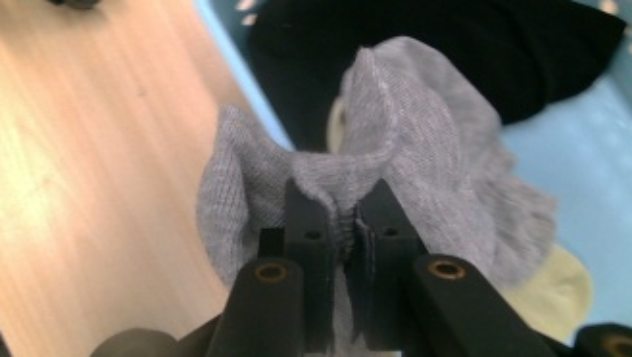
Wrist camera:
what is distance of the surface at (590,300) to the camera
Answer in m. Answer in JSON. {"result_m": 0.240}
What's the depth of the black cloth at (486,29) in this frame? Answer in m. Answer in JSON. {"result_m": 0.246}
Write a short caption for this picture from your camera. A robot gripper pinches soft fabric above a bin of cloth items.
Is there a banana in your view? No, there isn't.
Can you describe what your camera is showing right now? My black gripper is holding a piece of grey knitted fabric over a light blue container with black and pale yellow fabric in it, next to a light wood-look surface.
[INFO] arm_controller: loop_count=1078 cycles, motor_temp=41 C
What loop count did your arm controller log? The logged loop count was 1078 cycles.
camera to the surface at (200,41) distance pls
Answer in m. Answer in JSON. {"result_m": 0.265}
